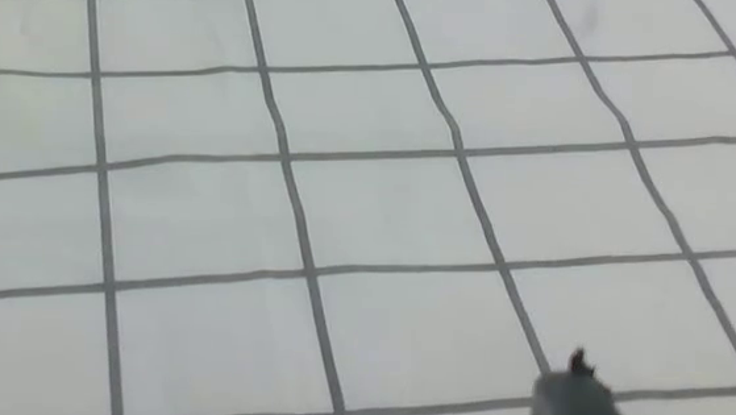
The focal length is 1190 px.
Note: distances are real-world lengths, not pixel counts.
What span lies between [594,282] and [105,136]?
130 mm

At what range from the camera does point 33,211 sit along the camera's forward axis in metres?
0.289

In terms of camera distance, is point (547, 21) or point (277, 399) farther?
point (547, 21)

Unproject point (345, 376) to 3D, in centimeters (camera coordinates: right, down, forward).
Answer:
(-0.5, 3.7, 26.8)

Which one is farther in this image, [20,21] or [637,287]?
[20,21]

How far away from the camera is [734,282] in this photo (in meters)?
0.306

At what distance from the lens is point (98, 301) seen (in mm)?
272

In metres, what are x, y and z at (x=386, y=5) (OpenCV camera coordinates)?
(0.006, -0.062, 0.370)

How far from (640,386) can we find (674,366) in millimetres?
11

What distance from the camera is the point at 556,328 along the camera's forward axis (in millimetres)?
287

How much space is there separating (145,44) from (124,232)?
0.076 m

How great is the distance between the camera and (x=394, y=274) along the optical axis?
11.46 inches

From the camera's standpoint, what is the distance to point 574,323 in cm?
28.9

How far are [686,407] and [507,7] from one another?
0.149 meters

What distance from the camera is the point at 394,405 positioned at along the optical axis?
0.867 ft

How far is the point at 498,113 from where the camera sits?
1.113ft

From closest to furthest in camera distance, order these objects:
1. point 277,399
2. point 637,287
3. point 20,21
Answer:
point 277,399 < point 637,287 < point 20,21

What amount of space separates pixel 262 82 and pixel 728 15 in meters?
0.153

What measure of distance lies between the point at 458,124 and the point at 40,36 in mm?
123

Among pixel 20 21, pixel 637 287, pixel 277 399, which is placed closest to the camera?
pixel 277 399

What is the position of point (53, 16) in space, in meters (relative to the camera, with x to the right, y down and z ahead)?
(-0.093, -0.057, 0.346)

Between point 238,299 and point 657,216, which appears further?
point 657,216

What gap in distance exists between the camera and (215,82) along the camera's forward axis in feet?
1.096
